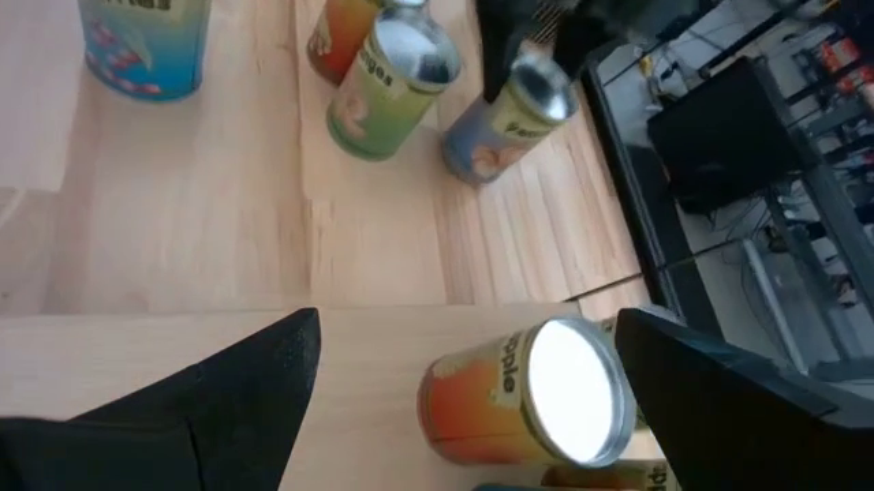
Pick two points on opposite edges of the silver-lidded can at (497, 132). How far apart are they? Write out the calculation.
Real span ≈ 12.6 cm
Endpoints: (455, 174), (562, 70)
Apparent span = √((562 − 455)² + (174 − 70)²) = 149 px
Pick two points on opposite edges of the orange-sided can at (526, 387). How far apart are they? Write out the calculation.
Real span ≈ 6.2 cm
Endpoints: (526, 330), (526, 463)
Apparent span = 463 − 330 = 133 px
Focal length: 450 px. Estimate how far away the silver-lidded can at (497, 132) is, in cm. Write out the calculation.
Distance = focal length × real span ÷ apparent span = 450 × 12.6 ÷ 149 = 38.1 cm
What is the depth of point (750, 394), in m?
0.068
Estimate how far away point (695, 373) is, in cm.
8.0
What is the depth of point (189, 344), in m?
0.215
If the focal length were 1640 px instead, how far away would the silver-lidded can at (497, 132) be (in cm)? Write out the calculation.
Distance = focal length × real span ÷ apparent span = 1640 × 12.6 ÷ 149 = 138.7 cm
